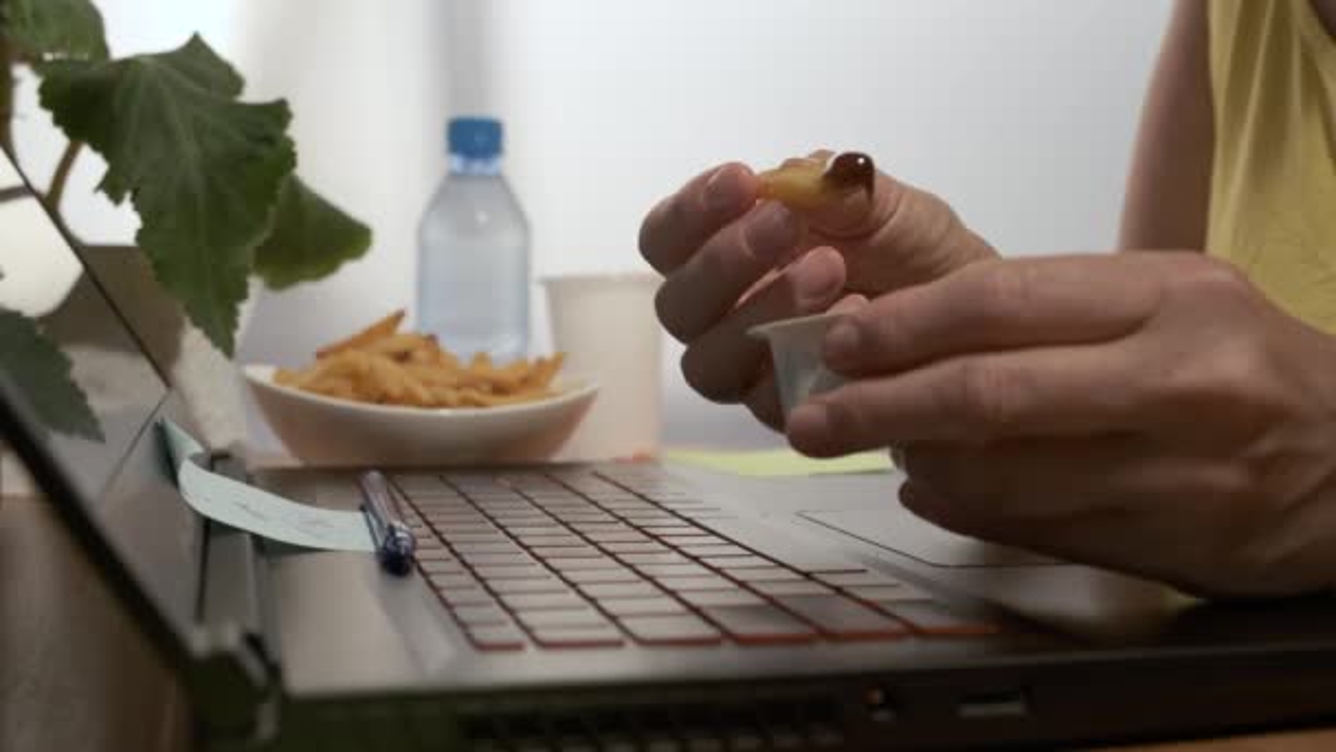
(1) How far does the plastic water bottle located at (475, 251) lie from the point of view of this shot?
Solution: 0.993 m
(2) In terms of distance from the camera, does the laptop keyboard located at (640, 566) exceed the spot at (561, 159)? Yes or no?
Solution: no
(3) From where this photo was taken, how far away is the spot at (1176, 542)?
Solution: 0.522 m
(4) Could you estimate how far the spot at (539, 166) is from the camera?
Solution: 1.019 m
